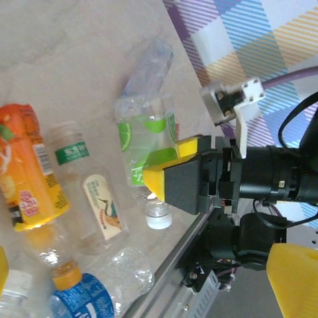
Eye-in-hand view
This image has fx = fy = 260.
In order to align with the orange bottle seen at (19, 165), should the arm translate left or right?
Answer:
Left.
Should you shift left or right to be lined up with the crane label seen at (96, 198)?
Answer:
Left.
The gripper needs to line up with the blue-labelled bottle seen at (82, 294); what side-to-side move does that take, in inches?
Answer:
2.2 in left.
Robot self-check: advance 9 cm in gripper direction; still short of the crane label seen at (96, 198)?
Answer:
Yes.
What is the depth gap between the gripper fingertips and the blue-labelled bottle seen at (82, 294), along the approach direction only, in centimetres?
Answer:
Around 11.6 cm.
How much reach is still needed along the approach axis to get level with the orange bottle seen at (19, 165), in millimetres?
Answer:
Around 160 mm.
